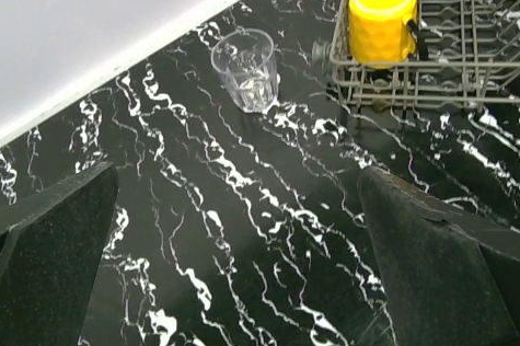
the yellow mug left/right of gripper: right
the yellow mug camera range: 527 mm
